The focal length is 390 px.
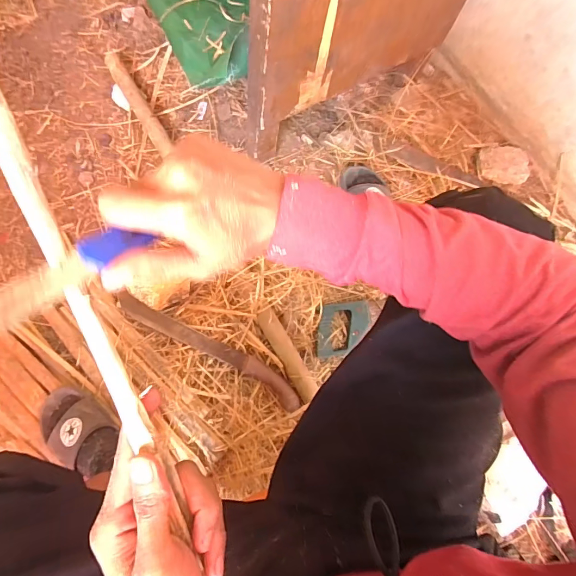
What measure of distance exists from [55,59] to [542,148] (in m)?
1.20

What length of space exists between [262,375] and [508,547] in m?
0.54

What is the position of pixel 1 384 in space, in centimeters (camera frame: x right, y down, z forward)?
(-55.0, 18.4, 72.6)

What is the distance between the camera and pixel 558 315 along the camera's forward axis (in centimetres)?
26.3

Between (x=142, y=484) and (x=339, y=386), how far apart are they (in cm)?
25.7

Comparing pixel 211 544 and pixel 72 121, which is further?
pixel 72 121

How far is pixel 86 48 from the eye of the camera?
956mm

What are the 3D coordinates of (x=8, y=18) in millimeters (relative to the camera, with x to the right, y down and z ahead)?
(-699, -675, 916)

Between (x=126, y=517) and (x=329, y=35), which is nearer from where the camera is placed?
(x=126, y=517)

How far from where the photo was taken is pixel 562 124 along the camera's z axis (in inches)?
31.57

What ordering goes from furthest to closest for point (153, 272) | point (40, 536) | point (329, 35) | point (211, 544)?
1. point (329, 35)
2. point (40, 536)
3. point (211, 544)
4. point (153, 272)

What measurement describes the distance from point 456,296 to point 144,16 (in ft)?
3.67

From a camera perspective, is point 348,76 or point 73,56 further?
point 73,56

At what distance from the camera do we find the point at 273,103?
2.256 ft

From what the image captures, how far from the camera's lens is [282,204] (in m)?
0.25

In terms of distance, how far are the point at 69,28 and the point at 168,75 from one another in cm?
31.7

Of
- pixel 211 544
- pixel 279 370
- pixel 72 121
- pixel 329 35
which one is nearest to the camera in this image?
pixel 211 544

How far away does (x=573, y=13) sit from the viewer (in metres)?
0.66

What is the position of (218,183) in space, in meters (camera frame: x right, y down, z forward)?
(-0.042, -0.063, 0.230)

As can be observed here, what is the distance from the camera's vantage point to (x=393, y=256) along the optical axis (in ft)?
0.87

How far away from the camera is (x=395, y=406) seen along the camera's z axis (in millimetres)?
395

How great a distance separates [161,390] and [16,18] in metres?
1.01

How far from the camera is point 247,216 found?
0.24 m
